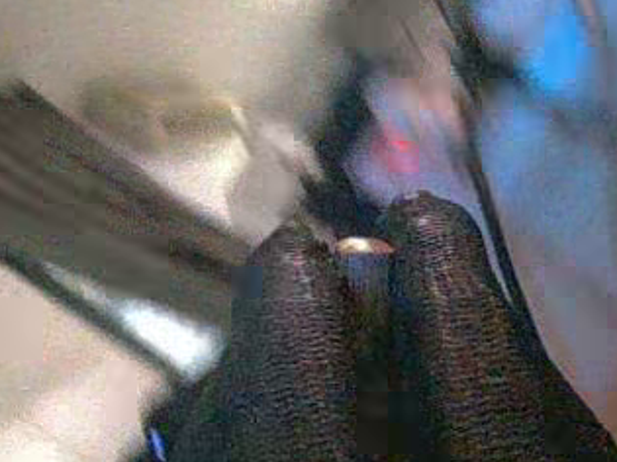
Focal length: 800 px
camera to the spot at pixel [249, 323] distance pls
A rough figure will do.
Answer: Approximately 7 cm
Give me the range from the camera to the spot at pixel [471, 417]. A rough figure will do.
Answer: Approximately 6 cm
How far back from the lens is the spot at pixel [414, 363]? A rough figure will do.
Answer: Approximately 7 cm
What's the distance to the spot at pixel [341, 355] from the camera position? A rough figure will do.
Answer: Approximately 7 cm
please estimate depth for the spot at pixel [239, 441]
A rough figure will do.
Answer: Approximately 6 cm
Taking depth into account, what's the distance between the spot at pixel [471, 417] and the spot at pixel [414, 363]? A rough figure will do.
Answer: Approximately 1 cm
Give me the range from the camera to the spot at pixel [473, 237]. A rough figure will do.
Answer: Approximately 9 cm
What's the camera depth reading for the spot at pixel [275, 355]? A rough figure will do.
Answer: Approximately 7 cm
